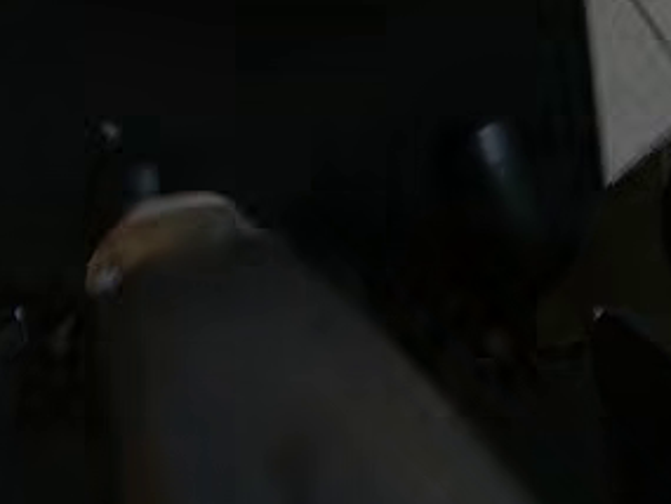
Camera distance of pixel (x=594, y=60)?
A) 721 mm
B) 1553 mm

A

Of pixel (x=361, y=330) and pixel (x=582, y=81), which is a longer way from the camera?
A) pixel (x=582, y=81)
B) pixel (x=361, y=330)

A

i need the depth for pixel (x=594, y=69)
A) 196 mm
B) 102 mm
C) 720 mm
D) 376 mm

C

From the viewpoint of this shot, is pixel (x=568, y=111) under 460 mm away?
A) No
B) Yes

A

